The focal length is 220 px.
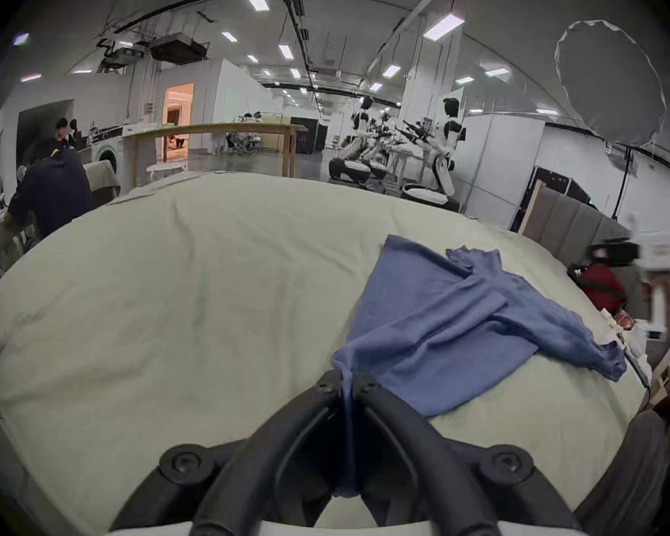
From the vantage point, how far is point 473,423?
14.8 centimetres

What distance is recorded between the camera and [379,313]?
25.7 cm

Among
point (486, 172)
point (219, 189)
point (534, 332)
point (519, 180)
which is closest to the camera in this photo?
point (534, 332)

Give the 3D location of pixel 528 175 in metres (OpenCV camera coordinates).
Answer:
(2.316, -1.147, 1.872)

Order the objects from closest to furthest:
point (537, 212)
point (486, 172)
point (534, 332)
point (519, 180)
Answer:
point (534, 332) → point (537, 212) → point (519, 180) → point (486, 172)

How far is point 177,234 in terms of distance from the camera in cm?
35.9

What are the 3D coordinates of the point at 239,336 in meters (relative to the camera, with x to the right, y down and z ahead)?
(-0.096, 0.067, 0.202)

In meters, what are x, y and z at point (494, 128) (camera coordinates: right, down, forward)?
(2.311, -2.089, 2.307)

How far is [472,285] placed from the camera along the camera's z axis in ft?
1.084

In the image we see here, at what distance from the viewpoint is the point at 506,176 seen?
2.231 metres

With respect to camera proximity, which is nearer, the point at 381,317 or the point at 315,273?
the point at 381,317

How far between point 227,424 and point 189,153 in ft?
25.382

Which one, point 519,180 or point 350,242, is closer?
point 350,242

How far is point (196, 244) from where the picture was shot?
13.44 inches

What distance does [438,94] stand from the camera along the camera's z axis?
165.31 inches

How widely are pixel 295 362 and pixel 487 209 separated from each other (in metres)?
3.417

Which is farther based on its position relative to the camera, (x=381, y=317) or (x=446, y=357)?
(x=381, y=317)

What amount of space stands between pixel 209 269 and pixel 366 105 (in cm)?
397.6

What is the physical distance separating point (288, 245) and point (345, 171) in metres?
3.474

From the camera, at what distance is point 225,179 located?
811mm

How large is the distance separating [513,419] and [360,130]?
152.13 inches

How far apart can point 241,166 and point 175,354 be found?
5277 millimetres

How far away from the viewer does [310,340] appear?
21.5 cm
